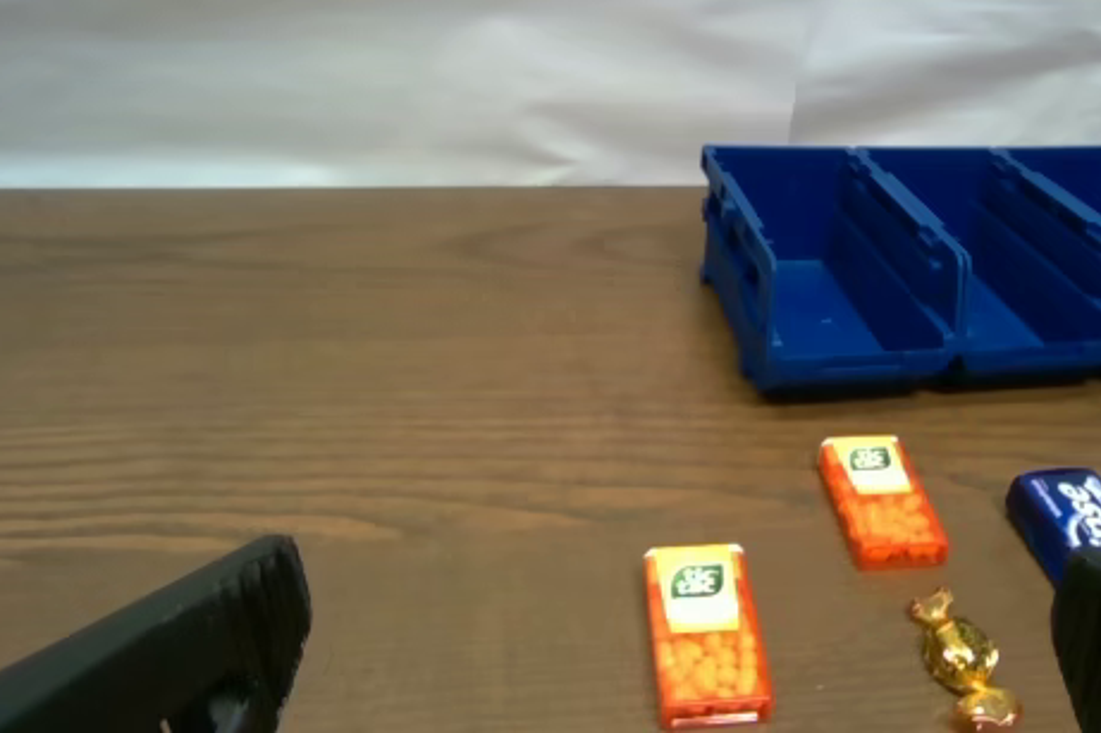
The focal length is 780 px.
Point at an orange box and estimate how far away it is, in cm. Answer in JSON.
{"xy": [705, 626], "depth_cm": 27.1}
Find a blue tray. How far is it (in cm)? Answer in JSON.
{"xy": [911, 266], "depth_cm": 41.0}
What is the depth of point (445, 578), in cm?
29.8
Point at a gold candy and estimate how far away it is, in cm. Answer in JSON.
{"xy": [958, 648], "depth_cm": 27.5}
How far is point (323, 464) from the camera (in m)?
0.35
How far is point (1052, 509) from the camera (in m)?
0.31
